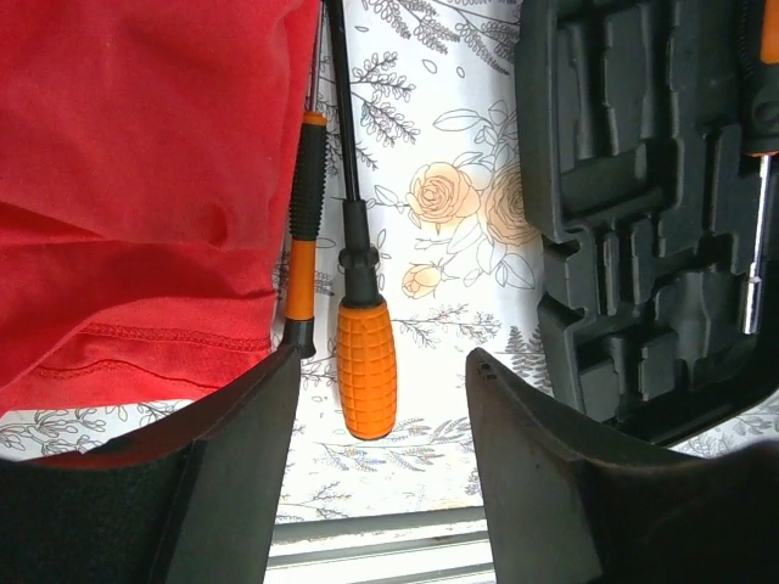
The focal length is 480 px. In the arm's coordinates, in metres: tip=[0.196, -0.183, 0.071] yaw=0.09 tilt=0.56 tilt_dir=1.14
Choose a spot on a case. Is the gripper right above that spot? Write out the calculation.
Case: at (639, 183)
Going straight down, the gripper lands at: (347, 300)
Gap right in the image ≈ 0.129 m
Gap up in the image ≈ 0.043 m
Image right, in the arm's axes = (cos(yaw), sin(yaw)) = (cos(0.09), sin(0.09)) = (0.996, 0.090)
Image up, in the arm's axes = (-sin(yaw), cos(yaw)) = (-0.090, 0.996)
Move = gap right * image right + gap up * image up = 0.129 * (0.996, 0.090) + 0.043 * (-0.090, 0.996) = (0.125, 0.054) m
Goal = tip + move = (0.196, -0.183) + (0.125, 0.054) = (0.321, -0.129) m
Length of the move = sqrt(0.125^2 + 0.054^2) = 0.136 m
Lined up (within 0.02 m)? 0.136 >= 0.02, so no
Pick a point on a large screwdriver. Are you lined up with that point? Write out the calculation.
Large screwdriver: at (761, 73)
Going straight down, the gripper lands at: (347, 300)
Gap right in the image ≈ 0.173 m
Gap up in the image ≈ 0.087 m
Image right, in the arm's axes = (cos(yaw), sin(yaw)) = (cos(0.09), sin(0.09)) = (0.996, 0.090)
Image up, in the arm's axes = (-sin(yaw), cos(yaw)) = (-0.090, 0.996)
Move = gap right * image right + gap up * image up = 0.173 * (0.996, 0.090) + 0.087 * (-0.090, 0.996) = (0.164, 0.102) m
Goal = tip + move = (0.196, -0.183) + (0.164, 0.102) = (0.360, -0.081) m
Length of the move = sqrt(0.164^2 + 0.102^2) = 0.193 m
Lined up (within 0.02 m)? 0.193 >= 0.02, so no
